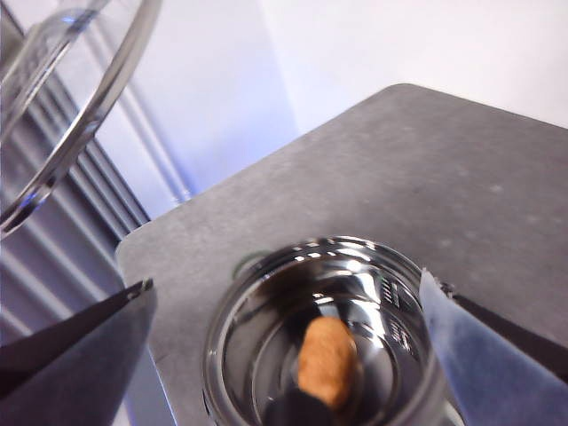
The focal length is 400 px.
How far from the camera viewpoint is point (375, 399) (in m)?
0.419

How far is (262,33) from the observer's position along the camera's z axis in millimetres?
1423

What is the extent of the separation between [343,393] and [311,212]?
0.369 meters

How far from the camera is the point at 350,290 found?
1.552ft

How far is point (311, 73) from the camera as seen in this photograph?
1.352m

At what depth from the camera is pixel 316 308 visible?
48.8 cm

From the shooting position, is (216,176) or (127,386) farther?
(216,176)

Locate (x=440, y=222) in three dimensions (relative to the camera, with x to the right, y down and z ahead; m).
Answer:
(0.229, 0.016, 0.615)

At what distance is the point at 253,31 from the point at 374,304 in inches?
47.83

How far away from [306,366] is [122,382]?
31.4 cm

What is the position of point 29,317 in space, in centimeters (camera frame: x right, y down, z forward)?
(-92.9, 37.6, 142.7)

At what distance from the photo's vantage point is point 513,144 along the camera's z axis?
70.3 centimetres

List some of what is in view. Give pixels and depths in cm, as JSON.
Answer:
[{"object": "orange-brown potato", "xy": [324, 358], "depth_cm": 39.1}]

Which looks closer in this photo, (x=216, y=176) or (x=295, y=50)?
(x=295, y=50)

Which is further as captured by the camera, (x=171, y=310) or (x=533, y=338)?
(x=171, y=310)

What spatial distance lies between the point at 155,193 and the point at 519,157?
121.8 centimetres

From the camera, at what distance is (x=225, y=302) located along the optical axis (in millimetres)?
433

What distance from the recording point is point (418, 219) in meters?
0.633
